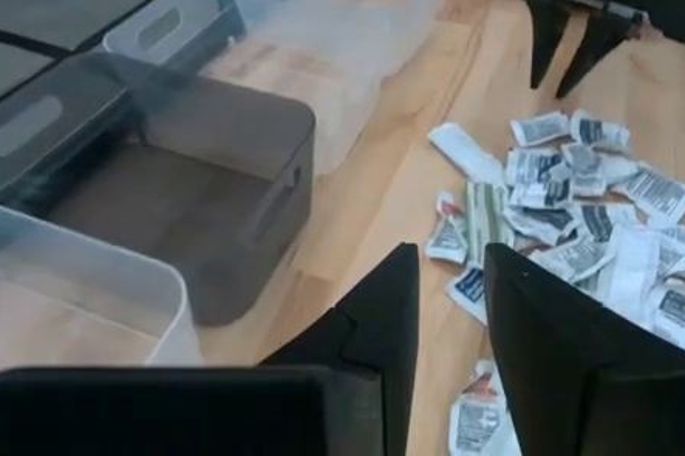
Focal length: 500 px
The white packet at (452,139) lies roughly 33.6 cm from the fingertips.
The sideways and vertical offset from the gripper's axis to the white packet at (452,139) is 2.7 cm right and 5.9 cm down.
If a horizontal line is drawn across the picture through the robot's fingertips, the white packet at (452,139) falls above it.
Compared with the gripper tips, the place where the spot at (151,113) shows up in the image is higher.
